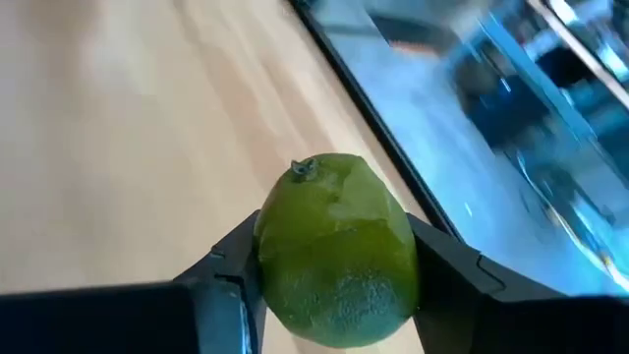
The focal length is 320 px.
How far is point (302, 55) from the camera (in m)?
0.564
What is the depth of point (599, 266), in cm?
243.0
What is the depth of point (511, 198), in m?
2.379
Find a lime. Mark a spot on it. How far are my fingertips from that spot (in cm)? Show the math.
Where the fingertips would meet: pixel (344, 231), depth ~ 10.9 cm
Lime: pixel (337, 255), depth ~ 7.2 cm
Ahead = object depth - fingertip depth = 7.2 - 10.9 = -3.7 cm
Right of the fingertips ~ -0.5 cm
Down from the fingertips ~ -0.1 cm
Straight-line distance = sqrt(ahead**2 + right**2 + down**2) = sqrt((-3.7)**2 + (-0.5)**2 + (-0.1)**2) = 3.7 cm
